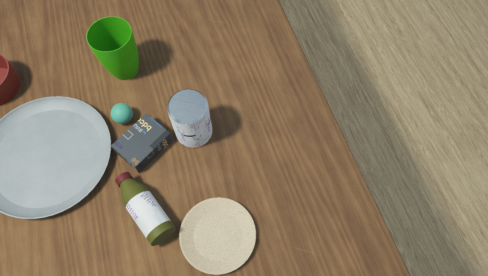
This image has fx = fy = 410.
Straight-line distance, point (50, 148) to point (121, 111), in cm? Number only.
16.2
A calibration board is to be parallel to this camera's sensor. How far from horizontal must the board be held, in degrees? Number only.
25
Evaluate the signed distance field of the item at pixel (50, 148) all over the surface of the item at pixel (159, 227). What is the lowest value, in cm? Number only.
3.3
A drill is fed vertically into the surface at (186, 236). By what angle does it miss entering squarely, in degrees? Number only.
24
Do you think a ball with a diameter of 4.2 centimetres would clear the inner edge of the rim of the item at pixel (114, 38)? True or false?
True
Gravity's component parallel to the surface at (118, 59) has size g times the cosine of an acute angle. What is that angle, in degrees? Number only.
2
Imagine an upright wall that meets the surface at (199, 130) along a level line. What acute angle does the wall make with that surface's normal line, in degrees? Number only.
90
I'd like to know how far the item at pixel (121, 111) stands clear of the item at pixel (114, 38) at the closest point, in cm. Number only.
6.6
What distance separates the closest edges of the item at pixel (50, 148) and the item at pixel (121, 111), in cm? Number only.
1.5
